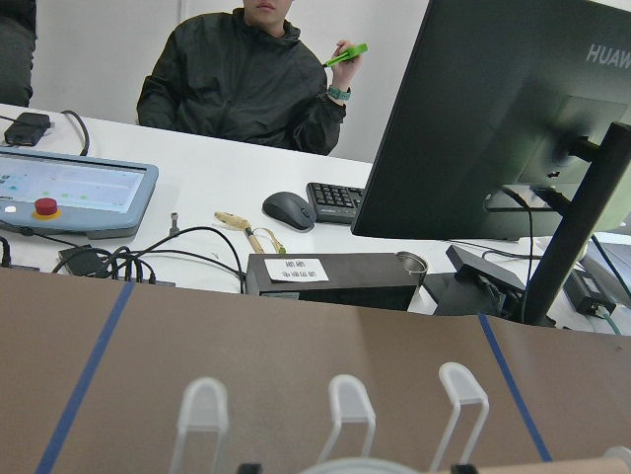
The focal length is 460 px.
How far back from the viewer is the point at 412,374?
0.45m

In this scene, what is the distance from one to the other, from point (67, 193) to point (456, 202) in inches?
23.56

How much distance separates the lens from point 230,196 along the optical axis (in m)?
0.88

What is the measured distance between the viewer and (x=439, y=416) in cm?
41.2

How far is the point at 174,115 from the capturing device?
4.521ft

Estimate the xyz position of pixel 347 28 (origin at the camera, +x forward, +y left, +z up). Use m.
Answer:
(2.144, -0.145, 0.974)

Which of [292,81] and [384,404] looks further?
[292,81]

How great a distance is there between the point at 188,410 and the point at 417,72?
40.0 cm

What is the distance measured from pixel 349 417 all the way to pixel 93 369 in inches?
10.58

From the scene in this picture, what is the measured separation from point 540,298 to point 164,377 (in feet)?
1.64

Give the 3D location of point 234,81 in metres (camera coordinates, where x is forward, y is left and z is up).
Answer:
(1.359, 0.246, 0.459)

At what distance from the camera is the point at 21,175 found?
74.9 cm

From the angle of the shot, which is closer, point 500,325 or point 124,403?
point 124,403

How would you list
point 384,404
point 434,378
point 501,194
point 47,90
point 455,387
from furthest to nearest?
point 47,90 → point 501,194 → point 434,378 → point 384,404 → point 455,387

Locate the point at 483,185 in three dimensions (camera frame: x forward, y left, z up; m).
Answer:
(0.590, -0.216, 0.065)

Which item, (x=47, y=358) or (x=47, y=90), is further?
(x=47, y=90)

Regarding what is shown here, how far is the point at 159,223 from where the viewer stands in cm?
76.0

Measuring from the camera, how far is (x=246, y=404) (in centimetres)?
38.3

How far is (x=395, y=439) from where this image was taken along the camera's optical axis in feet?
1.25

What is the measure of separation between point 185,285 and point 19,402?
1.021ft

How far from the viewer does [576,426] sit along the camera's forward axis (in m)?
0.43

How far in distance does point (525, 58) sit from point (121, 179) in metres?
0.65

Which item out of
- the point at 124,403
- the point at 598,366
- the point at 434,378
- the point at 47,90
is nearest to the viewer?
the point at 124,403
